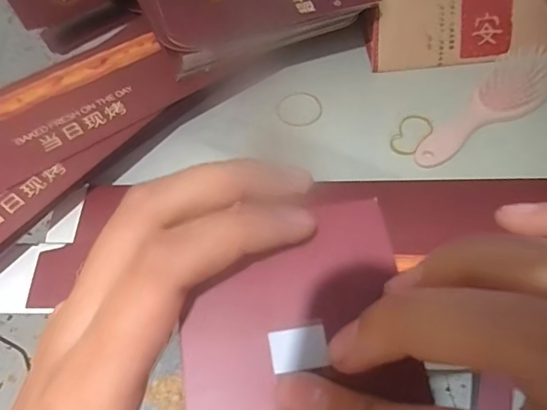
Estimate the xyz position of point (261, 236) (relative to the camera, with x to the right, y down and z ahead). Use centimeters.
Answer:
(-0.3, 0.8, 11.8)

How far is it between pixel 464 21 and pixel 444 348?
47.8 centimetres

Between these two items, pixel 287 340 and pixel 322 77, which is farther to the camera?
pixel 322 77

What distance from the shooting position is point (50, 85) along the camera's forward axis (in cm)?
46.3

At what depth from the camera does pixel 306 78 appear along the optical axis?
507 millimetres

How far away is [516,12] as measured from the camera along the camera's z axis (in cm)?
51.2

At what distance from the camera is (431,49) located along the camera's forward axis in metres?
0.499

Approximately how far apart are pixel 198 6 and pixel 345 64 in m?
0.165

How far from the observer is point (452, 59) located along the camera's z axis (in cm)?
50.1

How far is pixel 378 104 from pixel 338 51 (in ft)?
0.293

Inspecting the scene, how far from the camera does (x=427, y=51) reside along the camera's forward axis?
500 millimetres

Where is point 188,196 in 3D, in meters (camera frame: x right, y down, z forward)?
(-0.022, -0.002, 0.124)

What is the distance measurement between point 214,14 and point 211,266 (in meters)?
0.406

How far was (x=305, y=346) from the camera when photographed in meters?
0.119

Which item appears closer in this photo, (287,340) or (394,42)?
(287,340)

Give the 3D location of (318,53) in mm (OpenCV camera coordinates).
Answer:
(49, -165, 527)

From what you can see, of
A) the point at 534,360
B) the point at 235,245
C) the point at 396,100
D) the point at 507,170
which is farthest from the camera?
the point at 396,100

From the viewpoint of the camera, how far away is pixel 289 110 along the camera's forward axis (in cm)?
48.2

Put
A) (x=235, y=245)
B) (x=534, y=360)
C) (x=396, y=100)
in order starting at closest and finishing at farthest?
(x=534, y=360), (x=235, y=245), (x=396, y=100)

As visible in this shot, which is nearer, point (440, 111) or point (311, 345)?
point (311, 345)

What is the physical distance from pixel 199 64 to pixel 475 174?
0.270 m

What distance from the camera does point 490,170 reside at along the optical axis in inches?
16.86

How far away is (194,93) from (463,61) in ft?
0.914
